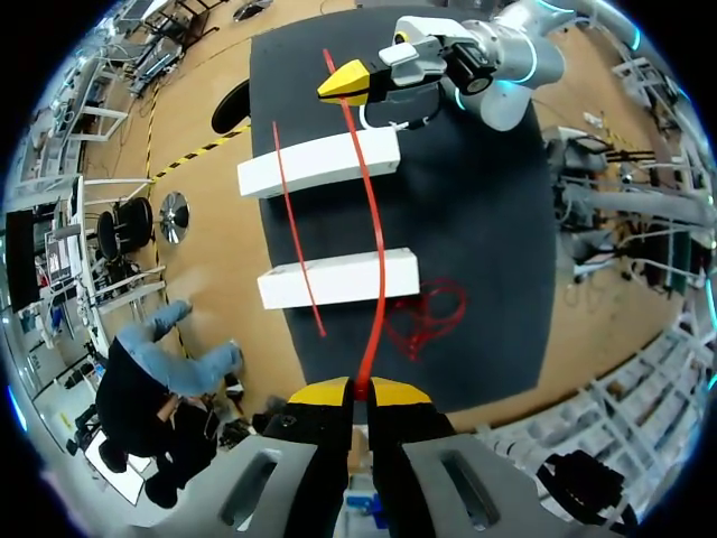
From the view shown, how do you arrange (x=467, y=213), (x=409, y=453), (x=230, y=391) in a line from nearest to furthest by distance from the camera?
(x=409, y=453) → (x=467, y=213) → (x=230, y=391)

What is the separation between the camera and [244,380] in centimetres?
156.6

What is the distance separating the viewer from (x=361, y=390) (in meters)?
0.11

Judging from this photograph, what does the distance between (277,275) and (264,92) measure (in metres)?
0.44

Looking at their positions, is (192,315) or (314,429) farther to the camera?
(192,315)

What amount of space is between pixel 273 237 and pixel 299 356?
0.984 ft

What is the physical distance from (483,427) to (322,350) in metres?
1.69

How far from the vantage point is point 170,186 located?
1.22 m

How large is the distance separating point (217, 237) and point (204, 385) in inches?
36.13

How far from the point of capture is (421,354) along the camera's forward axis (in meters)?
0.54

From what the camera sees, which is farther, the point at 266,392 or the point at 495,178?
the point at 266,392

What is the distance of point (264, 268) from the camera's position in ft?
4.36

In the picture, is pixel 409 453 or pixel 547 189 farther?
pixel 547 189

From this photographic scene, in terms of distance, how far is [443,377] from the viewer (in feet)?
1.81

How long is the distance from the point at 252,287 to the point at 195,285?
52.0 cm

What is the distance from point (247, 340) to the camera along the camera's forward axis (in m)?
1.47

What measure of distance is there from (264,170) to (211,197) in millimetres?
1250

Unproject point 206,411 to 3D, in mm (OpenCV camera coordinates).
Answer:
(-1040, 892, 1129)

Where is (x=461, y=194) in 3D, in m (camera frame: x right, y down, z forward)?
(0.202, -0.172, 0.444)

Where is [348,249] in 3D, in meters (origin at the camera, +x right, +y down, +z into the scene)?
(-0.030, -0.057, 0.488)

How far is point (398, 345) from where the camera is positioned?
0.54m

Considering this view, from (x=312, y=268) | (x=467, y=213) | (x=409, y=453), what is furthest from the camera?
(x=467, y=213)

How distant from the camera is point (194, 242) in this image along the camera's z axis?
1.32 metres
